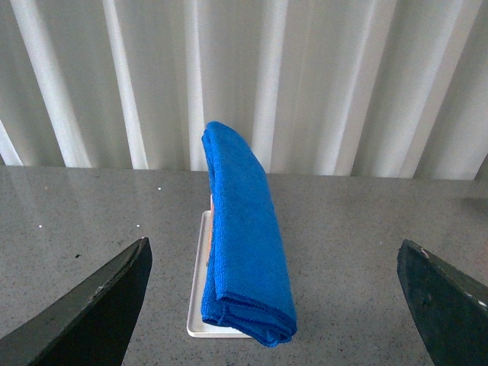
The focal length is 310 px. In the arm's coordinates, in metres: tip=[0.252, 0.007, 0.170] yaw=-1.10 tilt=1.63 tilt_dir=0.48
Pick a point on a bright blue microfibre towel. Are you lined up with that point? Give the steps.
Bright blue microfibre towel: pixel (248, 297)
Spot straight below the gripper: below the picture
Error right in the picture ≈ -0.001 m
Error up in the picture ≈ 0.114 m
Picture right, in the arm's axes = (cos(yaw), sin(yaw)) = (cos(-1.10), sin(-1.10)) = (0.454, -0.891)
Picture up, in the arm's axes = (-sin(yaw), cos(yaw)) = (0.891, 0.454)
Move = error right · picture right + error up · picture up = -0.001 · (0.454, -0.891) + 0.114 · (0.891, 0.454) = (0.101, 0.053) m
Target = tip + move = (0.252, 0.007) + (0.101, 0.053) = (0.353, 0.060) m
Distance to move = √(0.101² + 0.053²) = 0.114 m
Lined up (within 0.02 m)? 0.114 ≥ 0.02, so no
